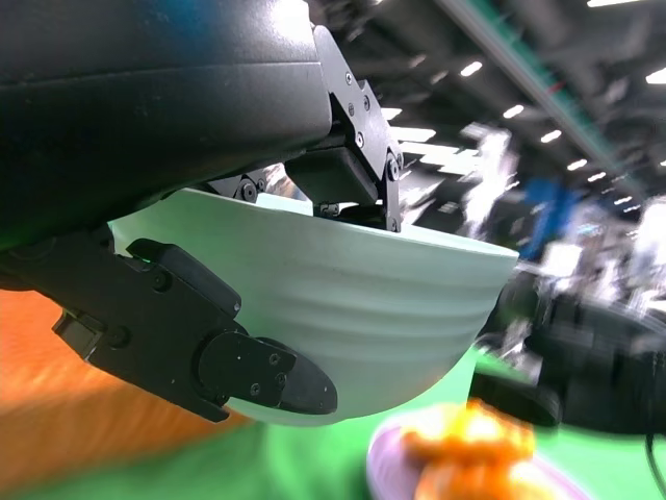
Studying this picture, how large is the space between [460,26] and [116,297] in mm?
4632

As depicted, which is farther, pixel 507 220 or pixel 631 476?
pixel 507 220

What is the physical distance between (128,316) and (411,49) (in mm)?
5191

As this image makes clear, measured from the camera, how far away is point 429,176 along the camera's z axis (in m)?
5.967

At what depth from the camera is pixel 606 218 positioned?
580.2 cm

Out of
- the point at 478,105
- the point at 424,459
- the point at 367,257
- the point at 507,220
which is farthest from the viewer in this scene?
the point at 478,105

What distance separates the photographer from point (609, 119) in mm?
5225

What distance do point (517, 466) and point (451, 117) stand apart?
6.022 meters

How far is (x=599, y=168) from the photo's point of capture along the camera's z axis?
569.3cm

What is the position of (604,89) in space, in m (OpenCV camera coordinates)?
(3.067, -1.880, 4.665)

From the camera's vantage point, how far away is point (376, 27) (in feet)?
14.373

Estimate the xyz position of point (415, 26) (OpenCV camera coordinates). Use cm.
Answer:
(79.4, -235.4, 423.7)

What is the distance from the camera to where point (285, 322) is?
0.354 feet

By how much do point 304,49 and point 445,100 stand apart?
19.699 ft

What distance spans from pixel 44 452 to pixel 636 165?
702.5cm

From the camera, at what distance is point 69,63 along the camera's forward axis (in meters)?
0.046

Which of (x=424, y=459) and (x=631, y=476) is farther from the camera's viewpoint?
(x=631, y=476)

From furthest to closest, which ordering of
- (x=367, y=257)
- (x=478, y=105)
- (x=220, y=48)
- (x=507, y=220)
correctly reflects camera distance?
1. (x=478, y=105)
2. (x=507, y=220)
3. (x=367, y=257)
4. (x=220, y=48)

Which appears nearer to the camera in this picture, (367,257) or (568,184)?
(367,257)

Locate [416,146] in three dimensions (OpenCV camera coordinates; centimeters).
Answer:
(112.1, -153.0, 595.6)

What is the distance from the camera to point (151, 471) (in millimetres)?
292

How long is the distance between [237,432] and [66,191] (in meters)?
0.352

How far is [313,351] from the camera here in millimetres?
112
